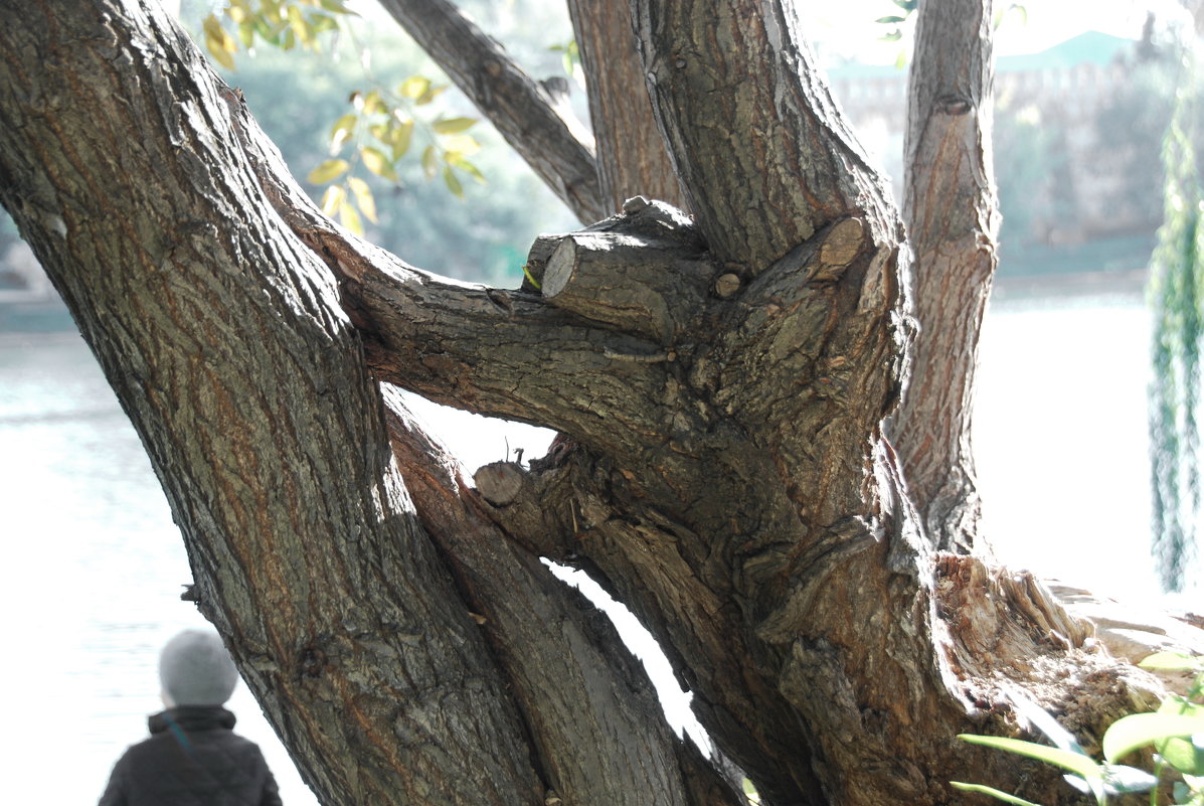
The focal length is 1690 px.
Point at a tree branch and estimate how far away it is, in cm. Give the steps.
Position in the image: (505, 324)
Edge pixels: (255, 169), (674, 382)
Size in pixels = sqrt((674 - 255)^2 + (382 - 169)^2) = 470 px
Physical size: about 73.3 cm
Distance from the camera = focal length * physical size / size in pixels = 1690 * 73.3 / 470 = 263.6 cm
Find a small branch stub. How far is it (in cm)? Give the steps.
Position in the image: (631, 274)
Edge pixels: (543, 271), (710, 276)
Size in pixels = sqrt((710 - 543)^2 + (276 - 271)^2) = 167 px
Physical size: about 25.4 cm
Distance from the camera = focal length * physical size / size in pixels = 1690 * 25.4 / 167 = 257.0 cm
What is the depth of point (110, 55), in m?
2.344
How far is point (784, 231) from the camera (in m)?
2.509
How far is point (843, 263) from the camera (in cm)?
245.6
